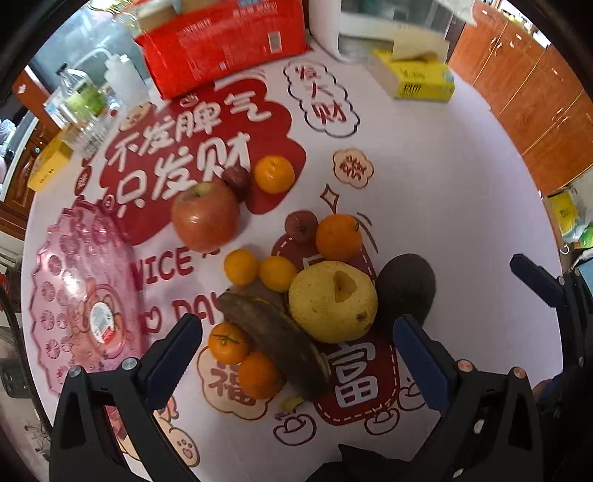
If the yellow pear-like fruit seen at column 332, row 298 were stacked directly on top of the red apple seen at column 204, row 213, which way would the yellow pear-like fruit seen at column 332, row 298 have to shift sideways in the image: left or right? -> left
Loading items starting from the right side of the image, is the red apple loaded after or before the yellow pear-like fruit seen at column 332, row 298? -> after
